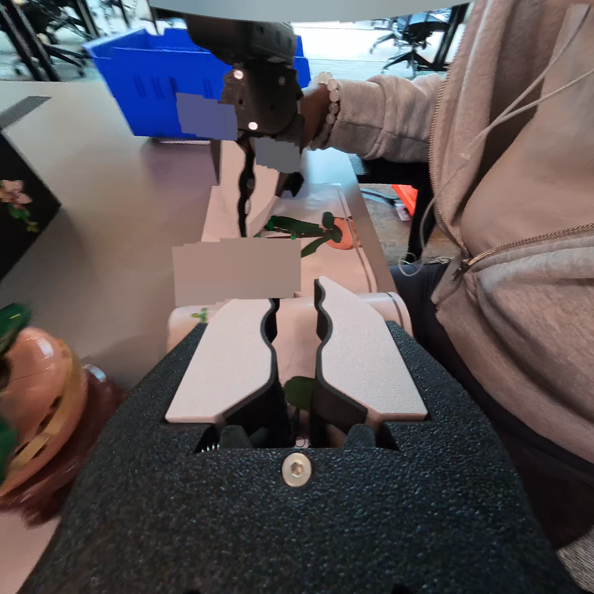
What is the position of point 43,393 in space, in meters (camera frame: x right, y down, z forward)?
(-0.114, 0.043, 0.112)

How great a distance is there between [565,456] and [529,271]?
7.85 inches

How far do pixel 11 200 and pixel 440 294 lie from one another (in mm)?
478

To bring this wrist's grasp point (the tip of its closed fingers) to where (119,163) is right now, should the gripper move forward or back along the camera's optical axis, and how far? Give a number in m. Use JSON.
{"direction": "forward", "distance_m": 0.221}

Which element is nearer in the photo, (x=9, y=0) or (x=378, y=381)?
(x=378, y=381)

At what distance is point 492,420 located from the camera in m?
0.274

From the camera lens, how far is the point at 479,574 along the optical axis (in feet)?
0.124

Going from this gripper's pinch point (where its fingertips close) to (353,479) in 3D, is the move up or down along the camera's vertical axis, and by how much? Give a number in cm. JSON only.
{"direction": "down", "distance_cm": 4.4}

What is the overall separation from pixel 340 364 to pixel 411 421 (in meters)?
0.024

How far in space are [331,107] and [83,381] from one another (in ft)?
1.085

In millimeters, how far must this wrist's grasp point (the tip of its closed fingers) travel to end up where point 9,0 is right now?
3498

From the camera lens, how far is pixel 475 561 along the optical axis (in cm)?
3.9

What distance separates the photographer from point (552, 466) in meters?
0.254

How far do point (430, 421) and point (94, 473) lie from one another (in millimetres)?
77

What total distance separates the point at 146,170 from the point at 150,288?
0.226 meters

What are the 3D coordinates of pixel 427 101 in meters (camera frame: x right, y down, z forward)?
(0.154, -0.231, 0.296)

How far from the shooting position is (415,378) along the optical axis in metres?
0.072

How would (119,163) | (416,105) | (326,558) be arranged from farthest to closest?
(119,163)
(416,105)
(326,558)

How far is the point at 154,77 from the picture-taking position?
330 millimetres

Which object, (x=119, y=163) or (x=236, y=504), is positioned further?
(x=119, y=163)

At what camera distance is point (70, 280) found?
23.7 centimetres

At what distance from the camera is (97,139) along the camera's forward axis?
407mm

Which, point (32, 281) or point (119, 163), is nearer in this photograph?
point (32, 281)

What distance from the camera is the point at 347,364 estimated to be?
0.077 m

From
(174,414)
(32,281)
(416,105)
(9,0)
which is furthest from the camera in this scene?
(9,0)

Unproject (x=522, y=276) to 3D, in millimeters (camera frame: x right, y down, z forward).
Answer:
(177, -16, 195)

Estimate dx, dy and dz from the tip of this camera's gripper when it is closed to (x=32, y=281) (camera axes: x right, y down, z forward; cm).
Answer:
(-24.9, -0.5, 9.0)
